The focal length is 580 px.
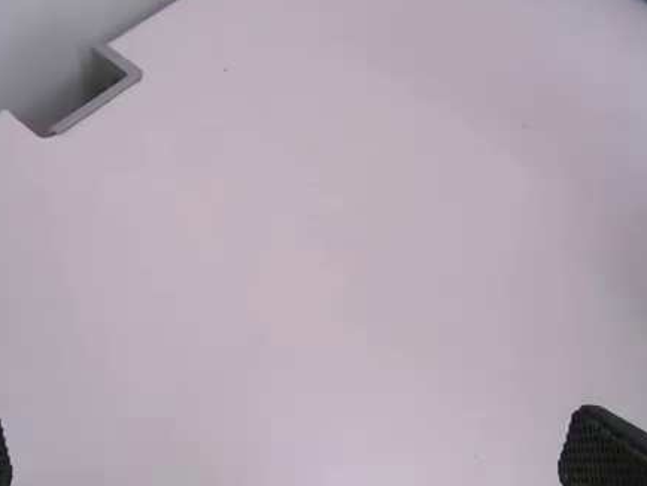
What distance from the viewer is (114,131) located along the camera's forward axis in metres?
0.287

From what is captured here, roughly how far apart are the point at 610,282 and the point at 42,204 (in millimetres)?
282

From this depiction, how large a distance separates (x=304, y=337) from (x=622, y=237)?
7.31 inches

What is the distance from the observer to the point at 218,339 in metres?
0.247

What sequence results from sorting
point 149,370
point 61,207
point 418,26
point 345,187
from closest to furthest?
point 149,370
point 61,207
point 345,187
point 418,26

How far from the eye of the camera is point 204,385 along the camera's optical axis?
0.775 feet

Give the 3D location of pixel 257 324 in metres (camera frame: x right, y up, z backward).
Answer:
(-0.029, -0.035, -0.254)

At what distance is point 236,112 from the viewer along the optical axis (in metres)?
0.309

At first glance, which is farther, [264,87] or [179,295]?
[264,87]

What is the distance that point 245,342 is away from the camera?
248mm

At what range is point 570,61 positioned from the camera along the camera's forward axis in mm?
387

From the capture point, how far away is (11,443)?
21.0cm

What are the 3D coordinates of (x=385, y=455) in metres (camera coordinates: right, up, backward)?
(0.025, -0.086, -0.238)

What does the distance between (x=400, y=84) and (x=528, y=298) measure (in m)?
0.143

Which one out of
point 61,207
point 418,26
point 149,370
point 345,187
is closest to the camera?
point 149,370

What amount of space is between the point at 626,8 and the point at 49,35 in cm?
39.3

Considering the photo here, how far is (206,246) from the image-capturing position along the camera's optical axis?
0.874ft

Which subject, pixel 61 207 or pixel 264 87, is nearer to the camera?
pixel 61 207

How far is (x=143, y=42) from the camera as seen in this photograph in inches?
12.66

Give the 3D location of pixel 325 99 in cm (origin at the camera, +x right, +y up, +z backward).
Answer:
(0.1, 8.1, -32.7)

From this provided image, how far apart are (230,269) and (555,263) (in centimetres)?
16.5

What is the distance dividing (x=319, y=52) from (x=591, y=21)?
205 millimetres

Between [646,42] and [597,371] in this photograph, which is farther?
[646,42]
